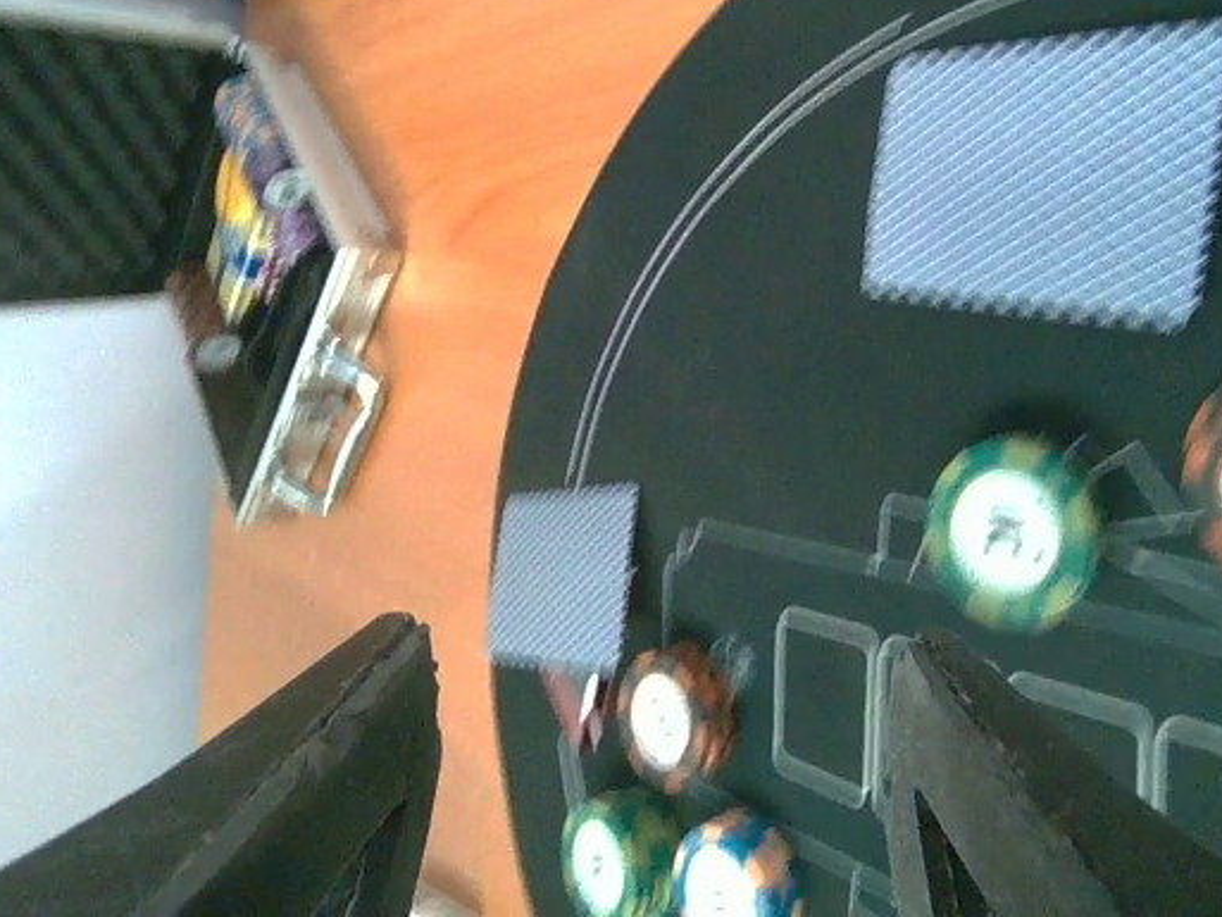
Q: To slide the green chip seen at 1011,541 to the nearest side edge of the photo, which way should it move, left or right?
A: right
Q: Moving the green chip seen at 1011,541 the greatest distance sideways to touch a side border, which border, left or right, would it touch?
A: left
